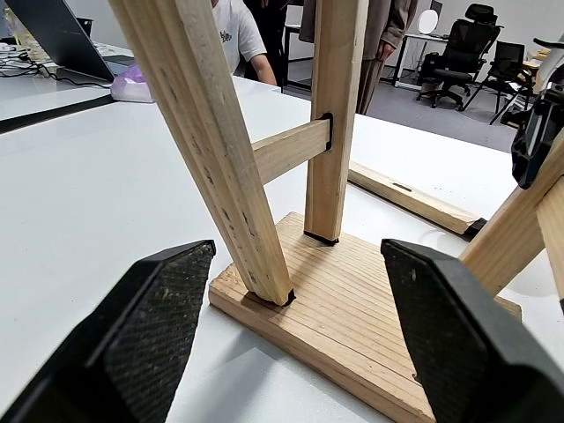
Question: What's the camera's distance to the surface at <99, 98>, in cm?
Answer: Maybe 60.0 cm.

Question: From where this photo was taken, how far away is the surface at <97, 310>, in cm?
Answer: Around 5.5 cm.

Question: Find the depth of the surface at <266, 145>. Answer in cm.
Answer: Depth: 15.1 cm.

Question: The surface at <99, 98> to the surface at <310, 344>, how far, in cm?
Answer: 71.3 cm or so.

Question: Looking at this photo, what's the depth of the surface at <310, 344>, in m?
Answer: 0.178 m from the camera.

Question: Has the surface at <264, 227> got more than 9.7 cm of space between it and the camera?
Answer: yep

